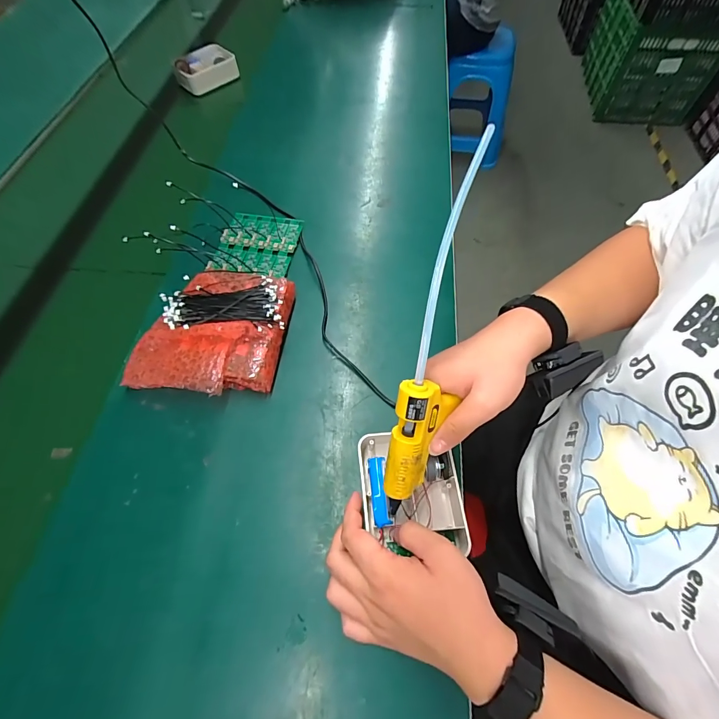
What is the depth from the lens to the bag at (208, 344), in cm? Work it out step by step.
Opposite edges: (121, 385), (294, 284)
Real span across the line of sight ≈ 26.3 cm
Apparent span = sqrt((294 - 121)^2 + (385 - 284)^2) = 200 px
Focal length ≈ 360 px
Distance = focal length * real span / apparent span = 360 * 26.3 / 200 = 47.3 cm
